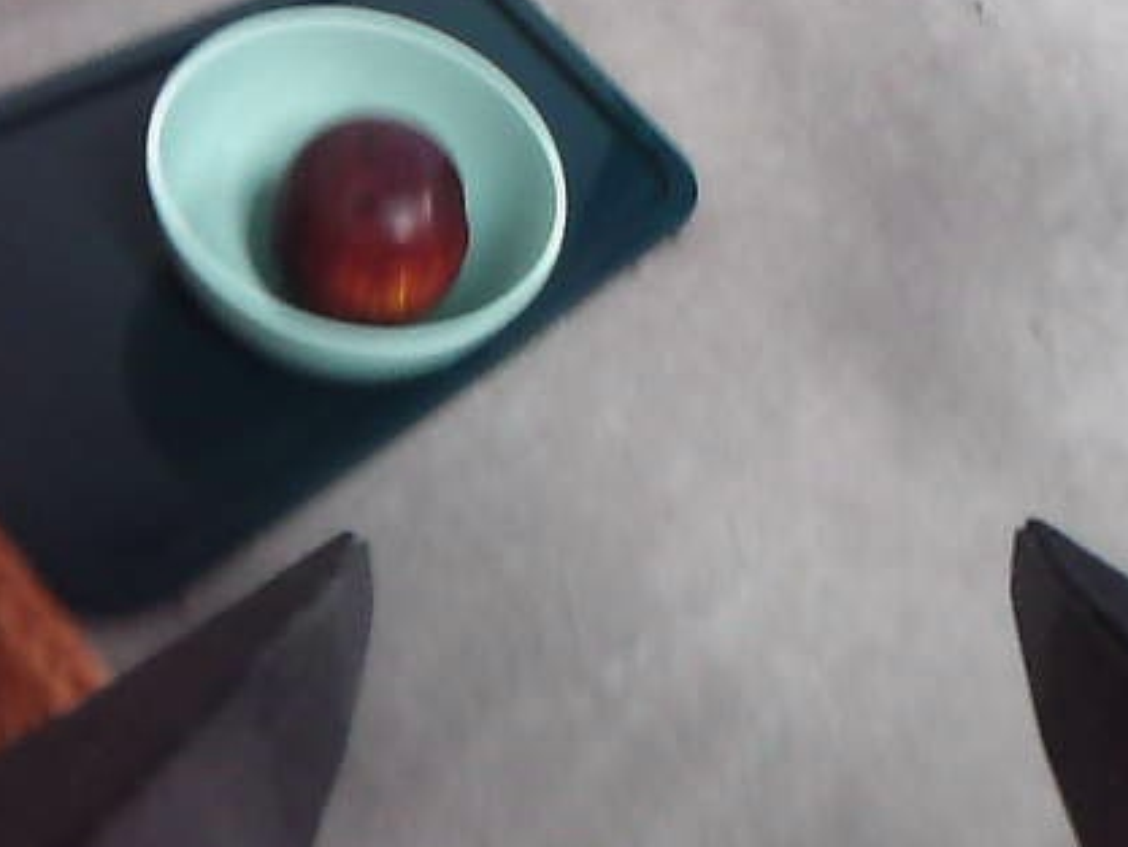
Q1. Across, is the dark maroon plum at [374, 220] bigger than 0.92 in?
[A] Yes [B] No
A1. A

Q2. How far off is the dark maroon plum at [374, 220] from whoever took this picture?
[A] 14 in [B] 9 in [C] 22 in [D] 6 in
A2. A

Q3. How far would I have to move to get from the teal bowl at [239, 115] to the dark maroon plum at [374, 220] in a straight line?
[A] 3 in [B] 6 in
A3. A

